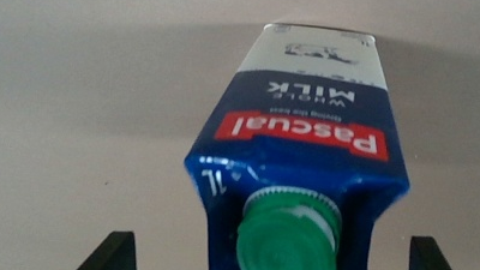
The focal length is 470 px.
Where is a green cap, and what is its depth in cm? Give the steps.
Position in the image: (289, 231)
Edge pixels: (238, 257), (336, 250)
Span in the image = sqrt((336 - 238)^2 + (257 - 250)^2) = 98 px
Real span: about 2.9 cm
Distance from the camera = focal length * real span / span in the image = 470 * 2.9 / 98 = 13.9 cm
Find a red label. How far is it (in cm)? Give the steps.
Position in the image: (364, 141)
Edge pixels: (222, 123), (385, 144)
Span in the image = sqrt((385 - 222)^2 + (144 - 123)^2) = 164 px
Real span: about 5.6 cm
Distance from the camera = focal length * real span / span in the image = 470 * 5.6 / 164 = 16.0 cm
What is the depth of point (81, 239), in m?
0.39
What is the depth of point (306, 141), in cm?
15.3
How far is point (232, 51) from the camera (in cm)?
32.4
